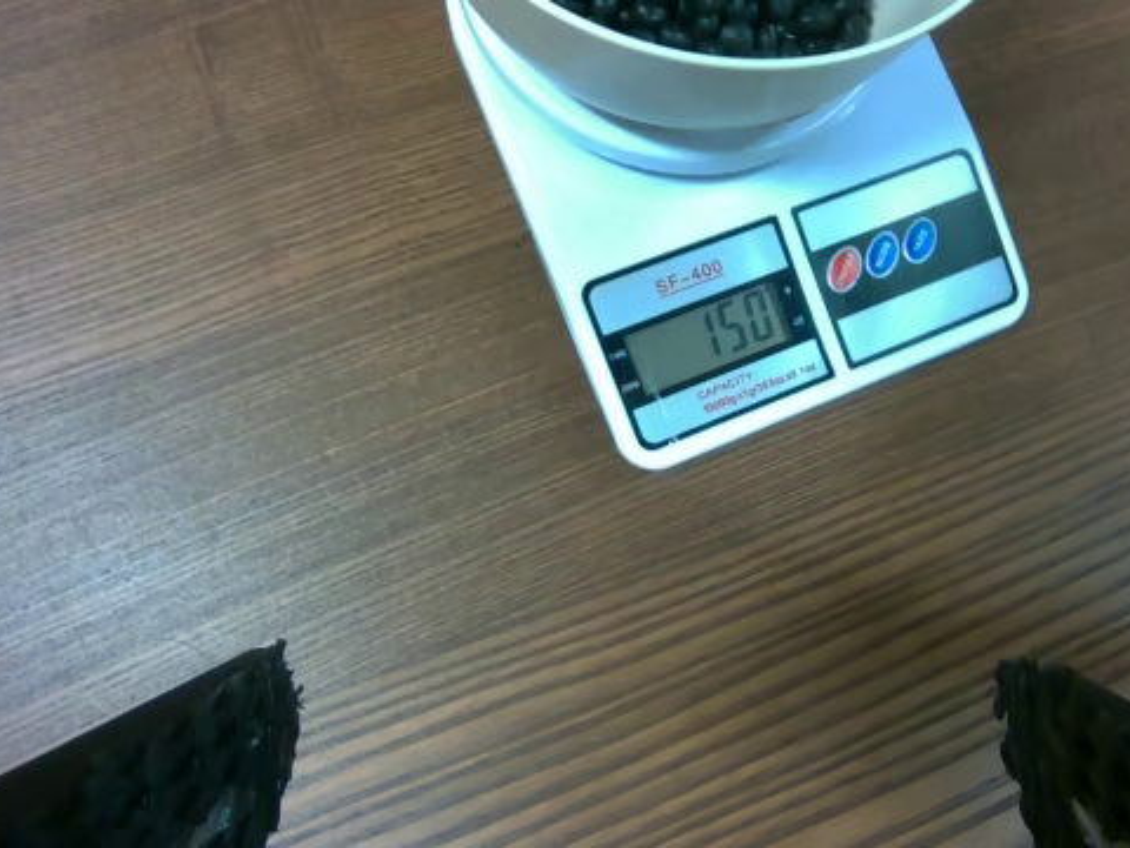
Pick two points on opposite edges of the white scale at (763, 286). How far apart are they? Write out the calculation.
True span ≈ 14.9 cm
Edges: (537, 242), (946, 80)
Span in pixels = sqrt((946 - 537)^2 + (242 - 80)^2) = 440 px
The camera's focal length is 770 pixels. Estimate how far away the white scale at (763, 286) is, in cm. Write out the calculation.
Distance = focal length * true span / span in pixels = 770 * 14.9 / 440 = 26.1 cm
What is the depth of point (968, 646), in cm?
26.0
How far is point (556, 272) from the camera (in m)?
0.233
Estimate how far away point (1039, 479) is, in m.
0.271
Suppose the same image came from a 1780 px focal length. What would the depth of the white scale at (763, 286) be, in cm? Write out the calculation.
Distance = focal length * true span / span in pixels = 1780 * 14.9 / 440 = 60.3 cm
